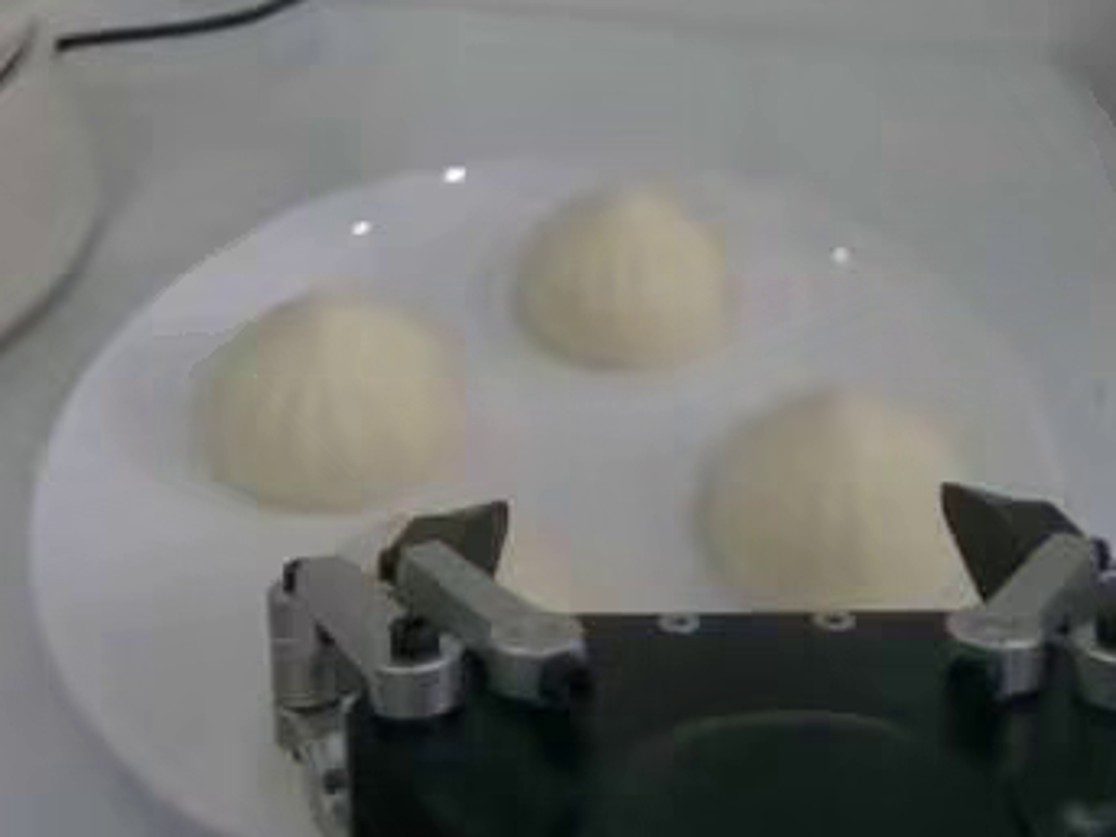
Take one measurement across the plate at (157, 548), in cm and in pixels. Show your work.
Physical span ≈ 32.2 cm
Edge pixels: (46, 645), (896, 251)
Span in pixels = sqrt((896 - 46)^2 + (645 - 251)^2) = 937 px
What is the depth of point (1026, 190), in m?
0.589
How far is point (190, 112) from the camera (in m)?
0.577
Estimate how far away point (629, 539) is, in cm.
34.8
